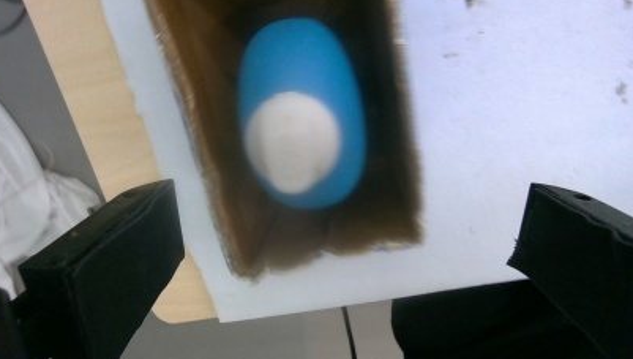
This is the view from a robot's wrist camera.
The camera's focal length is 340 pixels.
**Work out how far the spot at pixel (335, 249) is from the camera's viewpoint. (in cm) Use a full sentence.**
From where the picture was taken, the spot at pixel (335, 249) is about 16.3 cm away.

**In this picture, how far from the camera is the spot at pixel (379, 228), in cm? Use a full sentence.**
The camera sees the spot at pixel (379, 228) at a depth of 16.4 cm.

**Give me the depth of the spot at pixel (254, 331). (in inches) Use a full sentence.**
The depth of the spot at pixel (254, 331) is 47.3 in.

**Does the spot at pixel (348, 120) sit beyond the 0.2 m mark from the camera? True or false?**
False

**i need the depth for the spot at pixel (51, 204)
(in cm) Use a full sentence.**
The distance between the lens and the spot at pixel (51, 204) is 104.7 cm.

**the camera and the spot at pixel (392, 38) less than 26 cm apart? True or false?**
True

